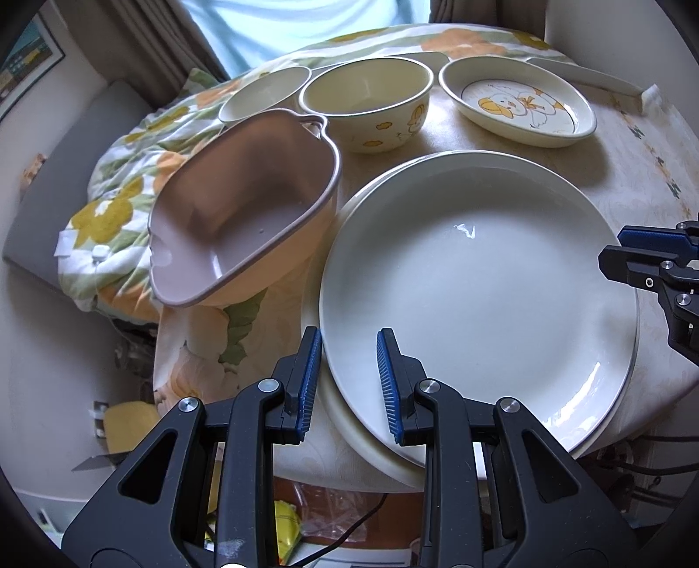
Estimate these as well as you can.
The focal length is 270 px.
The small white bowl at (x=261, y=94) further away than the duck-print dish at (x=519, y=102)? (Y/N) Y
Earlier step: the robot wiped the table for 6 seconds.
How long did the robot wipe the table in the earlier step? 6 seconds.
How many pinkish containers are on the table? There is one pinkish container on the table.
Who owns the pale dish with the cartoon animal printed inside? I can't tell from the photo.
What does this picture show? Black gripper fingers with blue pads reach toward a table of bowls and dishes, with a bed behind it.
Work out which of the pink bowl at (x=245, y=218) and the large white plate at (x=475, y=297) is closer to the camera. large white plate
